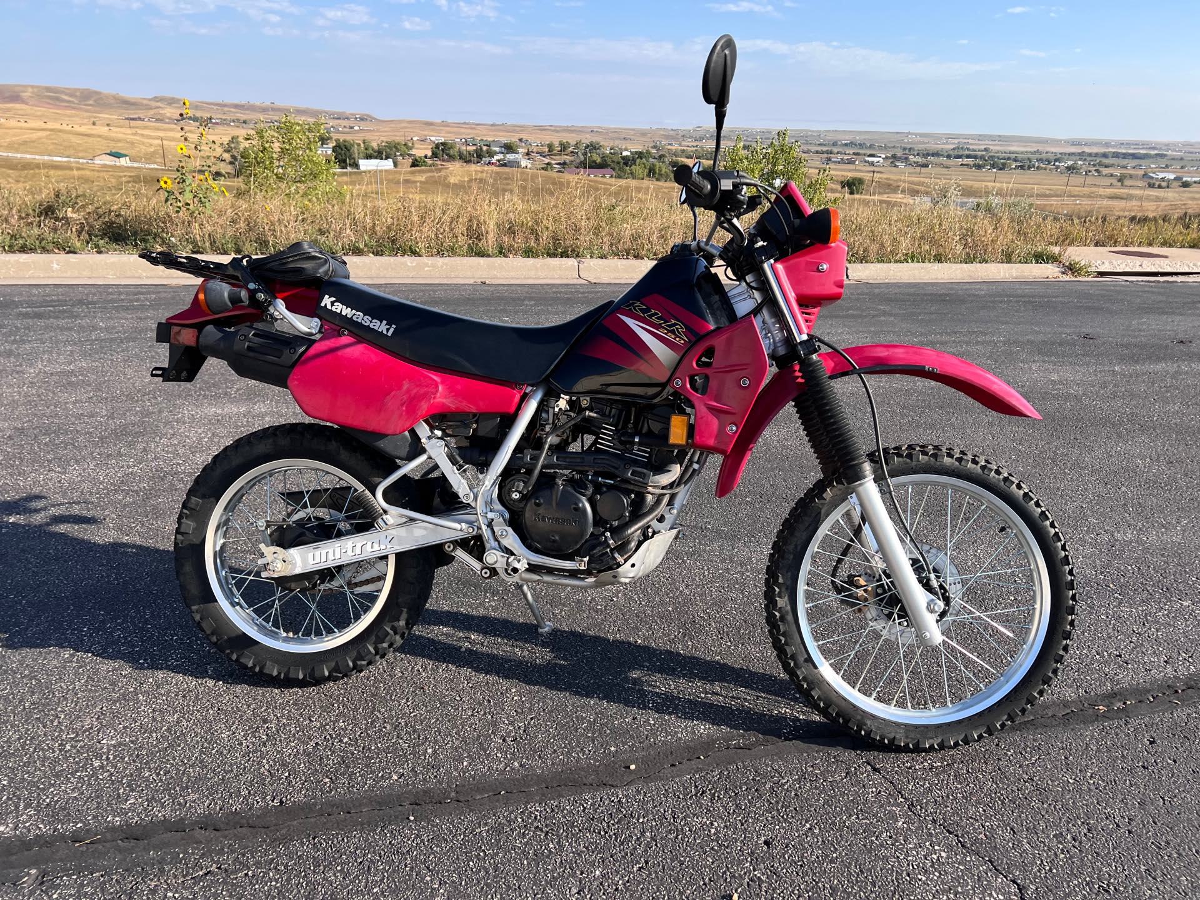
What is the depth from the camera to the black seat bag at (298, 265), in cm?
302.0
